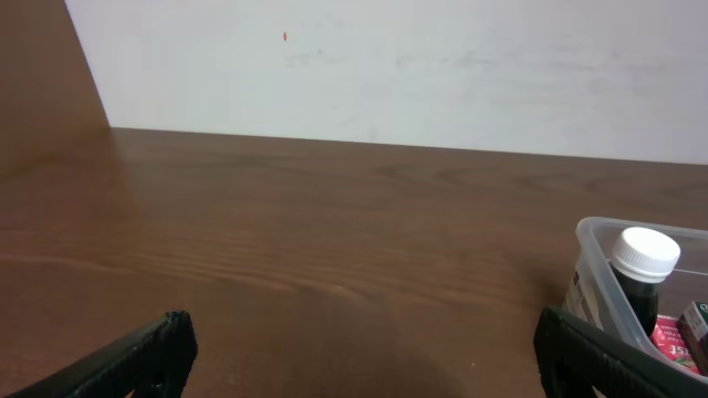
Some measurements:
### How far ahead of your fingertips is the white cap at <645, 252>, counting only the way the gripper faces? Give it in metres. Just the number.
0.108

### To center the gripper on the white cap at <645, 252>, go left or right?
right

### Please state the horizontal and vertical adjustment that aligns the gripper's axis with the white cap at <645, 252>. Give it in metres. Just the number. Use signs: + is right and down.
0.173, 0.050

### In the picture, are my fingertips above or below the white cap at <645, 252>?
below

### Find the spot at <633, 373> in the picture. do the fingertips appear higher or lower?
higher

